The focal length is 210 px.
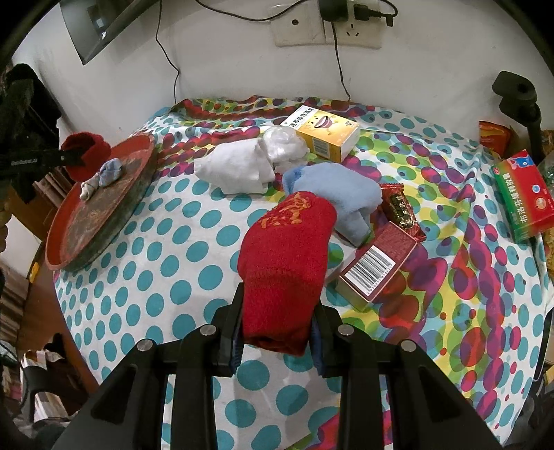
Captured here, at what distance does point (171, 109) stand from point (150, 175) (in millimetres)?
230

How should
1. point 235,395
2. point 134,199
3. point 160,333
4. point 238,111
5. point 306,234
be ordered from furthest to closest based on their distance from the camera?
point 238,111
point 134,199
point 160,333
point 235,395
point 306,234

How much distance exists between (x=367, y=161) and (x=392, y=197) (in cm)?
7.6

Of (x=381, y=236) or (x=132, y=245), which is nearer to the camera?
(x=381, y=236)

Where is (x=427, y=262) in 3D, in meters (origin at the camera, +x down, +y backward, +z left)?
(0.023, -0.141, -0.123)

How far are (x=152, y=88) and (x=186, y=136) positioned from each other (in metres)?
0.295

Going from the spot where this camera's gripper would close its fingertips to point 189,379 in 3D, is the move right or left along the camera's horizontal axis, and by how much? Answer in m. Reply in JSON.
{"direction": "left", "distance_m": 0.028}

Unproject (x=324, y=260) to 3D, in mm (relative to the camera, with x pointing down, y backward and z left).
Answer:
(12, -101, -23)

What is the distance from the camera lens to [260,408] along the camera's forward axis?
11.6 cm

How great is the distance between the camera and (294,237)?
0.100 meters

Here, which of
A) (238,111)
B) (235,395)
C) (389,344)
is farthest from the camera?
(238,111)

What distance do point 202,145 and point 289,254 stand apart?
0.295 meters

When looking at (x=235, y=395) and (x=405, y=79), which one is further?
(x=405, y=79)

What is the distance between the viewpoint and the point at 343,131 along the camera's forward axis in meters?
0.212

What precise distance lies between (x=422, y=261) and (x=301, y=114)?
8.60 inches

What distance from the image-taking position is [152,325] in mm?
165

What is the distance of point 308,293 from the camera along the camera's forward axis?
88 millimetres

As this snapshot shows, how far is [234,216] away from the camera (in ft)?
0.707

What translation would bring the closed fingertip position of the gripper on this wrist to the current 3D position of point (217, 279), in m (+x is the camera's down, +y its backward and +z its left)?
(0.003, -0.051, 0.053)

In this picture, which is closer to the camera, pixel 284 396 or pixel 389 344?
pixel 389 344

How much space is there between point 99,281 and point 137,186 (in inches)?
5.61

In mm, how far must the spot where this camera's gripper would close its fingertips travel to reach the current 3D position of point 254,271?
42

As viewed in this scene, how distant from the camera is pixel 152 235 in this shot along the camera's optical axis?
0.227m

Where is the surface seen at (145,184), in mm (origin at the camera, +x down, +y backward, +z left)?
(-77, -274, 199)

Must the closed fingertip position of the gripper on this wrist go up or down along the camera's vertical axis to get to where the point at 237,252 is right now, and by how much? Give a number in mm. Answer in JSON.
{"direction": "up", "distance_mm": 21}

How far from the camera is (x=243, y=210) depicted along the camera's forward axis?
0.217 metres

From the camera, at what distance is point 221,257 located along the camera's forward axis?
0.192m
